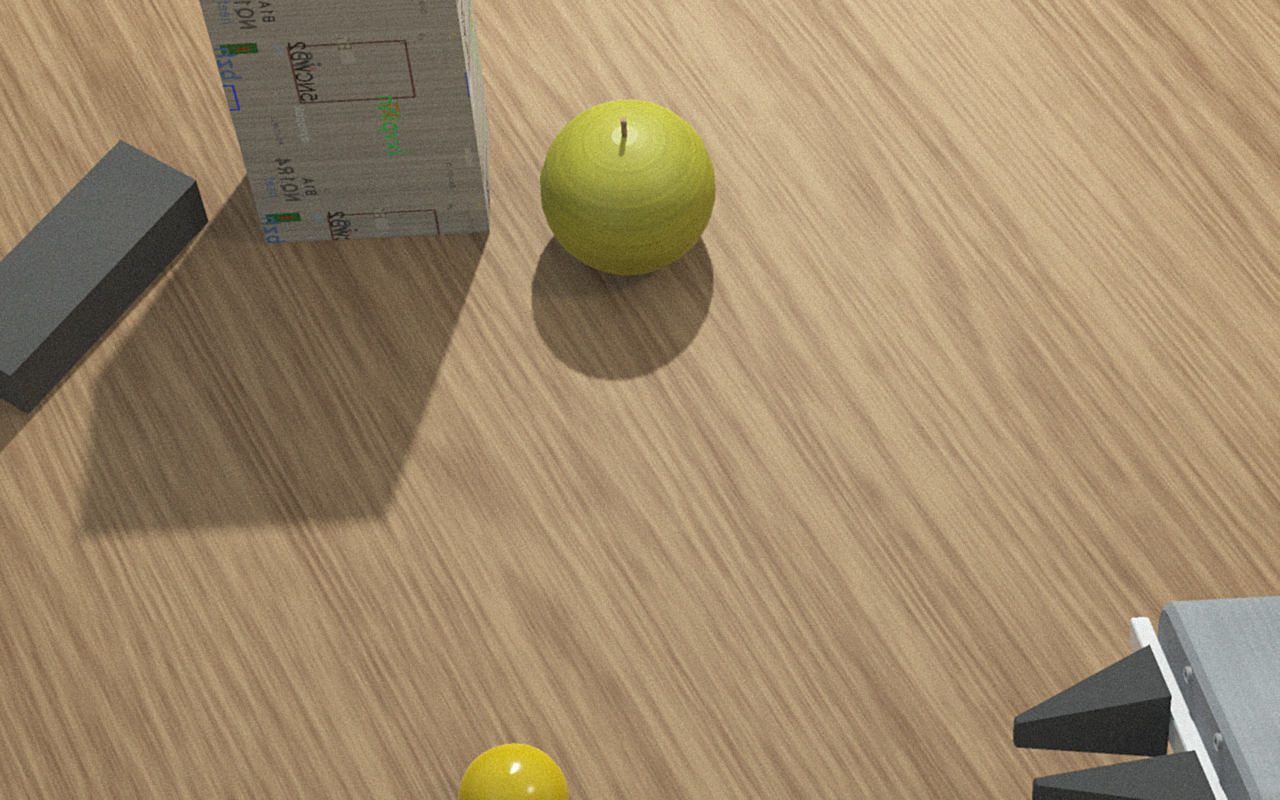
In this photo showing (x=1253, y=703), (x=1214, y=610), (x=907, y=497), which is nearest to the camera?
(x=1253, y=703)

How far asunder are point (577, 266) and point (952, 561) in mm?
208

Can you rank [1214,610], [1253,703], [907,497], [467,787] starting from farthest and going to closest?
1. [907,497]
2. [467,787]
3. [1214,610]
4. [1253,703]

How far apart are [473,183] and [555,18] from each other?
0.130m

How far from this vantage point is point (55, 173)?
1.047 m

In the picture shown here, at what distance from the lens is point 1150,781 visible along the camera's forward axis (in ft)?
2.204

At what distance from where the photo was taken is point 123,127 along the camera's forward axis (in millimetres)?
1060

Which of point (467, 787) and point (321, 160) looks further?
point (321, 160)

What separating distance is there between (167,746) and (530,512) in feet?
0.546

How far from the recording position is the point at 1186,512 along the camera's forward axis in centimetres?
93.2

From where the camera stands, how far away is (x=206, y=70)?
107.7 centimetres

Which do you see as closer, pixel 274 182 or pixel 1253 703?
pixel 1253 703

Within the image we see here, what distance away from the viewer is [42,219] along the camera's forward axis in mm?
996

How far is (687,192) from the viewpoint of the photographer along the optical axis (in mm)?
961

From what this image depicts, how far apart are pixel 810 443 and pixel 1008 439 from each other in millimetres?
79

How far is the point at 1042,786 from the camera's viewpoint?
2.227 ft

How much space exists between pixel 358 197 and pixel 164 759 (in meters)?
0.251

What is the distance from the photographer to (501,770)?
2.752 ft

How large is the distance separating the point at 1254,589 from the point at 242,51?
0.441 meters

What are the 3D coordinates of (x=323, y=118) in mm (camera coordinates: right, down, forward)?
(-127, -113, 953)

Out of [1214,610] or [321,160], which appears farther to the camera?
[321,160]

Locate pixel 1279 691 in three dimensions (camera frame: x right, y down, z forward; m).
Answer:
(0.185, 0.084, 0.687)

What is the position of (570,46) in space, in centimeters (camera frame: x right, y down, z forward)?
(-3.1, -16.0, 107.6)
